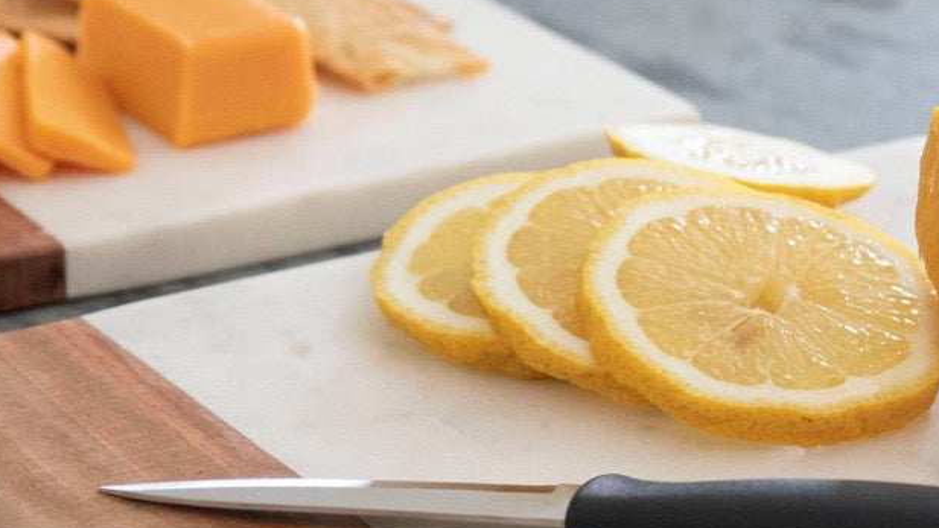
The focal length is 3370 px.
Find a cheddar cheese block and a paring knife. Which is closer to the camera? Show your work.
Cheddar cheese block: pixel (198, 57), depth ≈ 72.1 cm
Paring knife: pixel (748, 527), depth ≈ 57.3 cm
Depths: 57.3 < 72.1
Answer: paring knife
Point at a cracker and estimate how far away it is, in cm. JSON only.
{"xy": [358, 19], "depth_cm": 77.8}
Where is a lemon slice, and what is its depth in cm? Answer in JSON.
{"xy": [764, 317], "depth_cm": 61.4}
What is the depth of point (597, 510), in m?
0.581
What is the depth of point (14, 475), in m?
0.604
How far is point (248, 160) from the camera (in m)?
0.729
